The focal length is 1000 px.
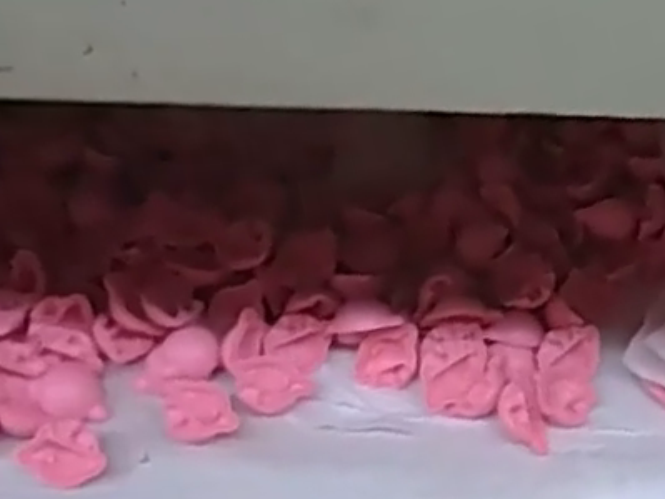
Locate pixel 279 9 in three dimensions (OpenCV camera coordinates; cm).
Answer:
(-1.4, -6.6, 28.1)

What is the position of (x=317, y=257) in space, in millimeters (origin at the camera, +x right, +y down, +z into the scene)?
(-7, 4, 521)

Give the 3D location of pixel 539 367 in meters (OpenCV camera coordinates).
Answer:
(0.099, 0.057, 0.473)

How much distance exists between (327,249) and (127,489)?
0.149 metres

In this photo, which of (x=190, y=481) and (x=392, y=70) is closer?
(x=392, y=70)

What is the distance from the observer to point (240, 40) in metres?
0.289

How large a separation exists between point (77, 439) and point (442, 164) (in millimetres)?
239

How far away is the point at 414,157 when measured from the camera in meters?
0.575

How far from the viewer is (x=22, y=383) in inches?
19.46

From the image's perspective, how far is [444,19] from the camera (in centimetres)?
27.1

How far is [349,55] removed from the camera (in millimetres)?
285

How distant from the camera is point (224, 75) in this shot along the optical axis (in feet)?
0.974

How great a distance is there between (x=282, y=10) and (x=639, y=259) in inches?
11.81

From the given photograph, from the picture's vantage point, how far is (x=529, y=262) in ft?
1.656

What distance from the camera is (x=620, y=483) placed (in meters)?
0.439

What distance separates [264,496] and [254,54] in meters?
0.238

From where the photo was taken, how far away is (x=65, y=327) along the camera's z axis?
508 mm

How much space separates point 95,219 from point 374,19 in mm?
325

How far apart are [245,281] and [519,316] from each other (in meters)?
0.139

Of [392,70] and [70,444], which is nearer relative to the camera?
[392,70]
